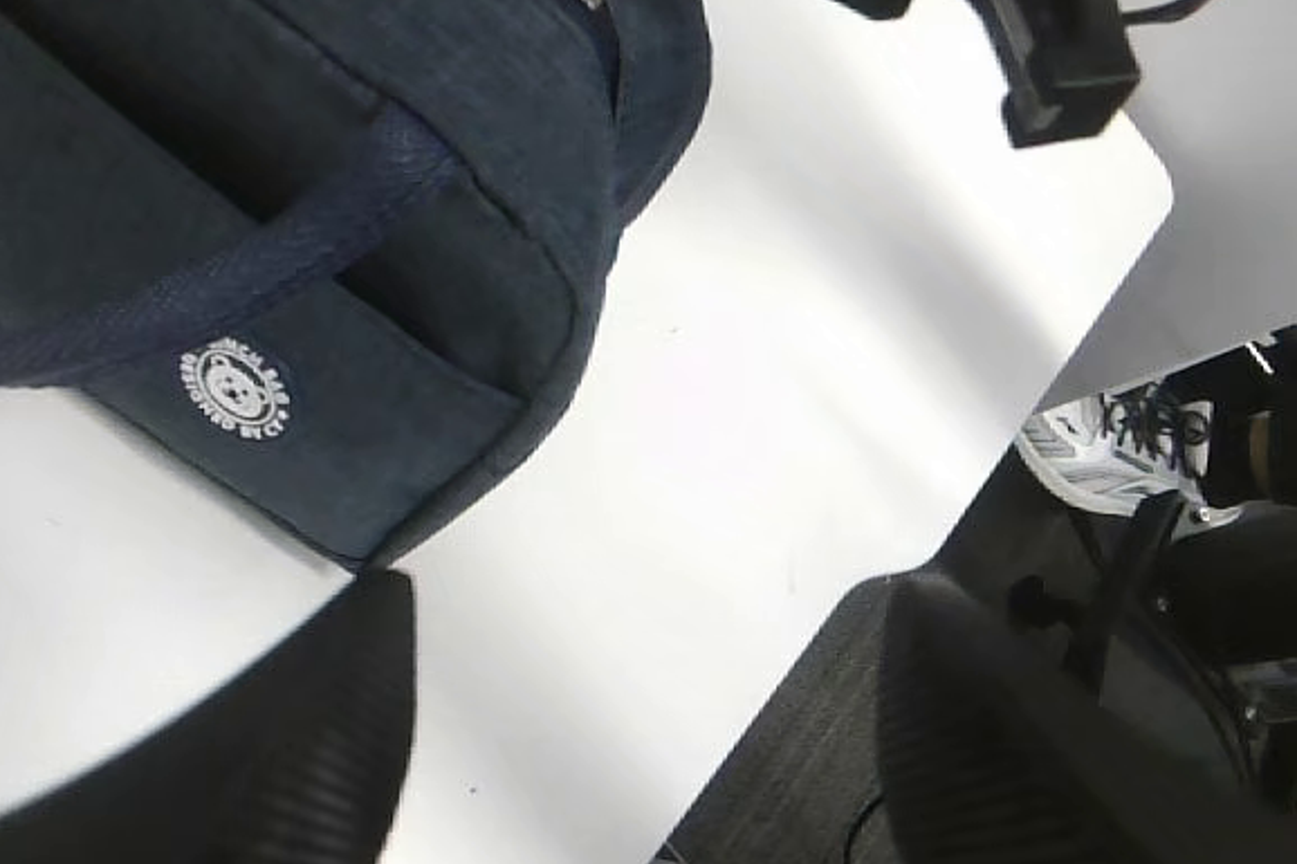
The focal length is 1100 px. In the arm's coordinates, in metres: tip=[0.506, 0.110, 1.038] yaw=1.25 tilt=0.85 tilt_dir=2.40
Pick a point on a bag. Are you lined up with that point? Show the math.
Bag: pixel (322, 129)
Spot straight below the gripper: (278, 774)
Error right in the picture ~ -0.034 m, ignoring height (the point only appears right of the landing spot because of the viewpoint)
Error up in the picture ~ 0.115 m
Picture right, in the arm's axes = (cos(yaw), sin(yaw)) = (cos(1.25), sin(1.25)) = (0.315, 0.949)
Picture up, in the arm's axes = (-sin(yaw), cos(yaw)) = (-0.949, 0.315)
Move = error right * picture right + error up * picture up = -0.034 * (0.315, 0.949) + 0.115 * (-0.949, 0.315) = (-0.120, 0.004) m
Goal = tip + move = (0.506, 0.110) + (-0.120, 0.004) = (0.386, 0.114) m
Distance to move = sqrt((-0.120)**2 + 0.004**2) = 0.120 m
Lined up (within 0.02 m)? 0.120 >= 0.02, so no
